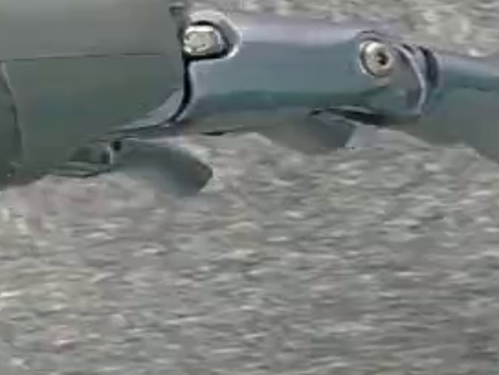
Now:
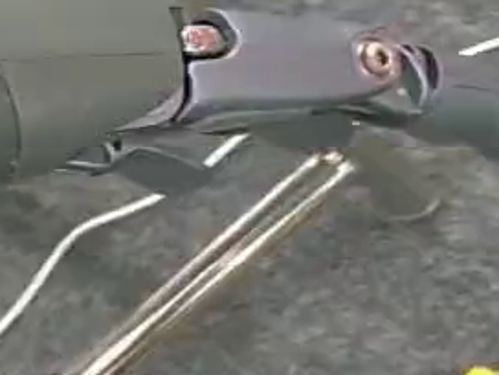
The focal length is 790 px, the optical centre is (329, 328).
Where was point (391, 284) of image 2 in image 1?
[354, 298]
